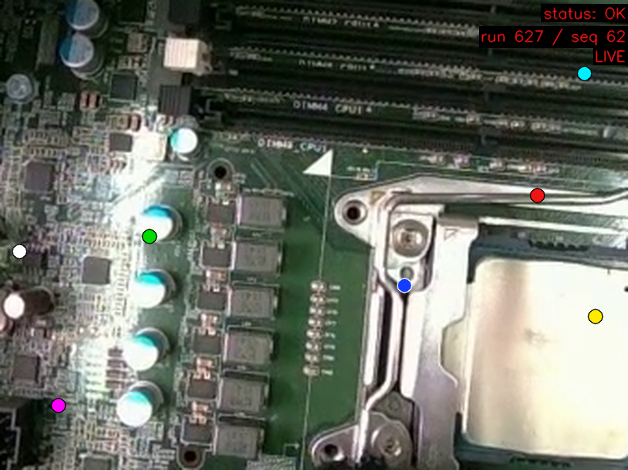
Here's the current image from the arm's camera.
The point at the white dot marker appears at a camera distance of 17.3 cm.
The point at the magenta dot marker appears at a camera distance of 17.3 cm.
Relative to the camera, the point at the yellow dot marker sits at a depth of 16.5 cm.
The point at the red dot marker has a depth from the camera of 16.9 cm.
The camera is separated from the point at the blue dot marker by 17.0 cm.
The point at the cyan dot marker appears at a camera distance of 17.0 cm.
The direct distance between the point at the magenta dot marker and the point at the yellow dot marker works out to 12.4 cm.
